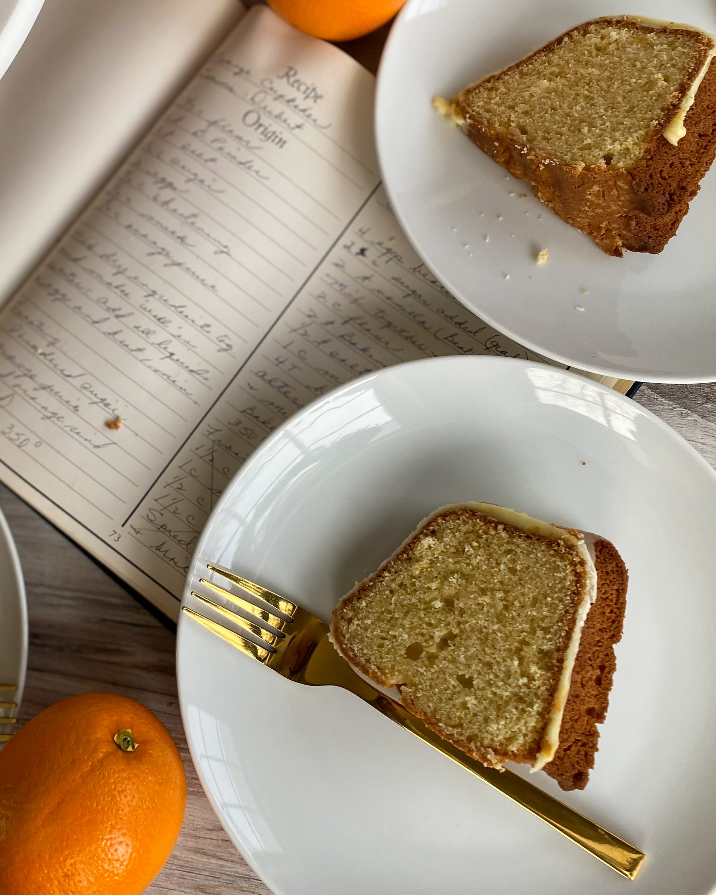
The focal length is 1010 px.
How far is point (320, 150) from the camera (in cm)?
39.3
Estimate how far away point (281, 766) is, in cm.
35.1
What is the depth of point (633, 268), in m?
0.361
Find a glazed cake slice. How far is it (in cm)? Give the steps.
Position in the image: (495, 634)
Endpoints: (382, 565), (605, 704)
Span in pixels = √((605 − 382)² + (704 − 565)²) = 263 px
Real span ≈ 8.6 cm
Depth = focal length × real span ÷ span in pixels = 1010 × 8.6 ÷ 263 = 33.0 cm
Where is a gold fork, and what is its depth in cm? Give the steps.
Position in the image: (325, 665)
Endpoints: (200, 583), (640, 866)
Span in pixels = √((640 − 200)² + (866 − 583)²) = 523 px
Real span ≈ 18.1 cm
Depth = focal length × real span ÷ span in pixels = 1010 × 18.1 ÷ 523 = 35.0 cm
